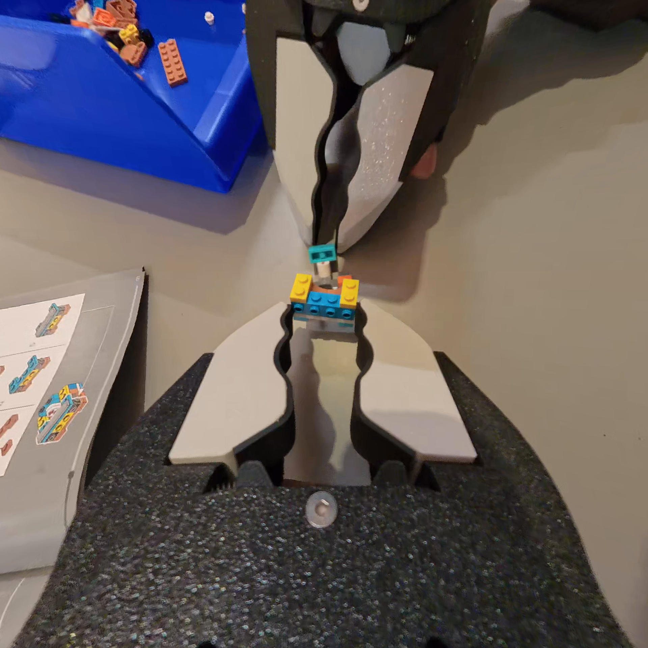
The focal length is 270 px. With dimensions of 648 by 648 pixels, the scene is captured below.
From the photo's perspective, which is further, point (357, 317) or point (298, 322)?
point (298, 322)

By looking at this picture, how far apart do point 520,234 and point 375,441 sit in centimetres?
16.7

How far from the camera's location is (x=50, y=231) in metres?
0.215

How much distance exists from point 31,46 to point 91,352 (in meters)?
0.147

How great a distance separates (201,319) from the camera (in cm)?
18.1

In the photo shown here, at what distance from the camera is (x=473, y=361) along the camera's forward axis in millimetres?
153

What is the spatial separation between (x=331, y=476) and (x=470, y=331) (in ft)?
0.370

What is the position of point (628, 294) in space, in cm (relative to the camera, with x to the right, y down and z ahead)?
(16.8, -1.6, 15.0)

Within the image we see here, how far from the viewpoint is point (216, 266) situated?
18.9cm

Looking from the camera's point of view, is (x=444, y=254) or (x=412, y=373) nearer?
(x=412, y=373)

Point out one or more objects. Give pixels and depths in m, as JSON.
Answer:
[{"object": "open instruction booklet", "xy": [70, 385], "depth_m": 0.158}, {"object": "blue bin", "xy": [105, 115], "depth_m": 0.150}, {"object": "brown plate", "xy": [172, 62], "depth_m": 0.232}]

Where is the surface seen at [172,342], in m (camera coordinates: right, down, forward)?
(-0.100, 0.012, 0.180)

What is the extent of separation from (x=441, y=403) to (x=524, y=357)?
10.8 centimetres

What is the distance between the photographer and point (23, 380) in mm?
168

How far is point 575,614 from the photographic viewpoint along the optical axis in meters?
0.041

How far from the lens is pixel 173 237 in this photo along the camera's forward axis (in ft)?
0.652

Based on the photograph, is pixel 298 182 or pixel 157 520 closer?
pixel 157 520

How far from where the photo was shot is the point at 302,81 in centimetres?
11.8
